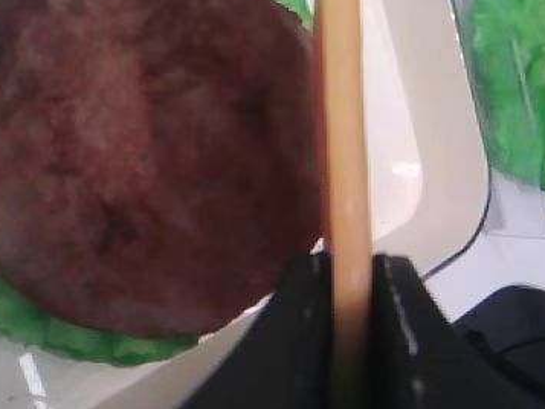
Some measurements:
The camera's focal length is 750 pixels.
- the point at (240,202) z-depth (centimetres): 17.6
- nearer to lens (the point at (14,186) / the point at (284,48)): point at (14,186)
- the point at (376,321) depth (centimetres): 10.1
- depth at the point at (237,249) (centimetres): 17.6
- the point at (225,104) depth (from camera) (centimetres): 17.3
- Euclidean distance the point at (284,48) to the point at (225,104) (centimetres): 2.1
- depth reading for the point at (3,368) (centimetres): 19.2
